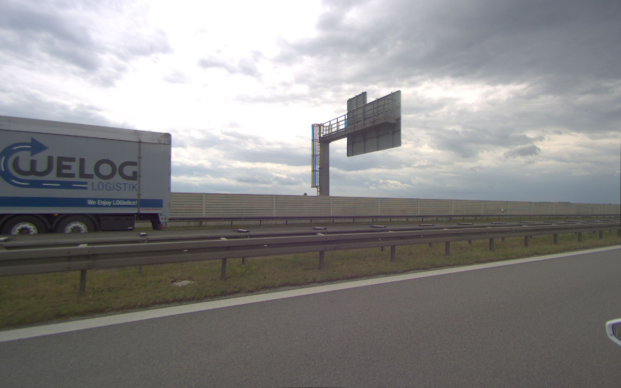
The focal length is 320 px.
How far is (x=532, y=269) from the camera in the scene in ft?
22.2

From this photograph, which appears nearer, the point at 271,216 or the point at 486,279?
the point at 486,279

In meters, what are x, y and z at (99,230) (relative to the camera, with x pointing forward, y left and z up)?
(5.96, 4.00, -0.61)

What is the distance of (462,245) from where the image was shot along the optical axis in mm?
9812

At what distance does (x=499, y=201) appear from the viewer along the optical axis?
37608 millimetres

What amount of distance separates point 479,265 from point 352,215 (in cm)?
1843

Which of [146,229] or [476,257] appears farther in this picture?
[476,257]

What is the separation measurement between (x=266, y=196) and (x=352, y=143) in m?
7.79

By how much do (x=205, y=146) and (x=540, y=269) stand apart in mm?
11428

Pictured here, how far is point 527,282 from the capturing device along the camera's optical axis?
224 inches

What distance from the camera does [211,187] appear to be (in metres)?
12.8

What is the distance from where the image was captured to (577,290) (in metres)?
5.30

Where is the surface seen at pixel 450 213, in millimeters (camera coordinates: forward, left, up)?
(31534, -13628, -1593)

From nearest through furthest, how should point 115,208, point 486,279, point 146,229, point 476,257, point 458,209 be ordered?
point 486,279
point 146,229
point 476,257
point 115,208
point 458,209

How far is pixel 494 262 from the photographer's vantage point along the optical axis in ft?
24.7

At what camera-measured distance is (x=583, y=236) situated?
13.1 metres

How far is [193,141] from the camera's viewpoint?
12.5 meters

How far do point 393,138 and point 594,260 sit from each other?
47.0 feet

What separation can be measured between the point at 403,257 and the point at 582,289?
10.8 ft

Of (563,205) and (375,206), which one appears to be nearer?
(375,206)

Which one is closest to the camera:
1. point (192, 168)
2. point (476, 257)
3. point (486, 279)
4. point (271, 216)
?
point (486, 279)

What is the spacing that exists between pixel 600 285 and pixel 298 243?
539cm

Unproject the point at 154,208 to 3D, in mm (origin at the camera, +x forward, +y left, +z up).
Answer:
(11830, 5881, -422)
